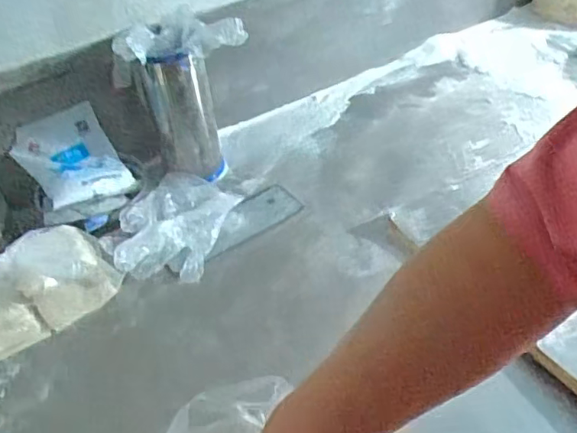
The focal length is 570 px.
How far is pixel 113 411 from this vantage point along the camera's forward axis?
56.9cm

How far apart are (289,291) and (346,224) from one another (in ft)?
0.43

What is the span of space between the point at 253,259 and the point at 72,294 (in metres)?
0.21

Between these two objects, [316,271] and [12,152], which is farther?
[12,152]

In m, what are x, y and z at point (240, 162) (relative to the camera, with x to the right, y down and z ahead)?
(-0.072, -0.080, 0.859)

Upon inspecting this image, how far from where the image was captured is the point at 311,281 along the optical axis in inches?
26.40

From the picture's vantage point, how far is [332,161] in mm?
851

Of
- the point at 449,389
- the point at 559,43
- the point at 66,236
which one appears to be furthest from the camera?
the point at 559,43

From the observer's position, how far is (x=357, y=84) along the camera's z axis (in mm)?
1011

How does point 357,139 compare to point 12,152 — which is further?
point 357,139

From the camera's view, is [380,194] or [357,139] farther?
[357,139]

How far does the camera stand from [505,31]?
1.09m

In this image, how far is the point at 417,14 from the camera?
3.533ft

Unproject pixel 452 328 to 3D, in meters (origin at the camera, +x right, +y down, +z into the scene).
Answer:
(0.089, 0.060, 0.307)

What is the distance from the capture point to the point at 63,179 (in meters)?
0.71

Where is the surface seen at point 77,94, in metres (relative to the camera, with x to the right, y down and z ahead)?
(-0.274, -0.159, 0.757)

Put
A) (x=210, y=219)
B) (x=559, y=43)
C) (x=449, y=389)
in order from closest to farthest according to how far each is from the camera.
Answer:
1. (x=449, y=389)
2. (x=210, y=219)
3. (x=559, y=43)

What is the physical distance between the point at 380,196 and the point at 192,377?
1.125 feet

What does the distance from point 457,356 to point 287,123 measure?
0.67m

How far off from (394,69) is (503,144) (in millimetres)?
290

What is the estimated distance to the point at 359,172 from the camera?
823mm

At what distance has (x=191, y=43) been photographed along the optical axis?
0.71 metres

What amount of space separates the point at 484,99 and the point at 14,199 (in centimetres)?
72.8
